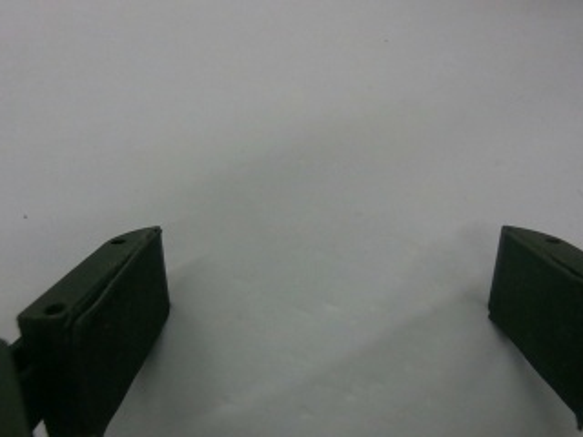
So how far away from us is the point at (443,102) in this picture?
A: 196 millimetres
B: 139 millimetres
C: 98 millimetres
D: 276 millimetres
Answer:
B
What is the depth value of the point at (99,164)?
A: 223 millimetres
B: 125 millimetres
C: 395 millimetres
Answer:
B
Between the point at (11,272) and the point at (206,190), how far is it?
A: 110 millimetres
B: 29 millimetres
C: 213 millimetres
D: 57 millimetres
Answer:
D
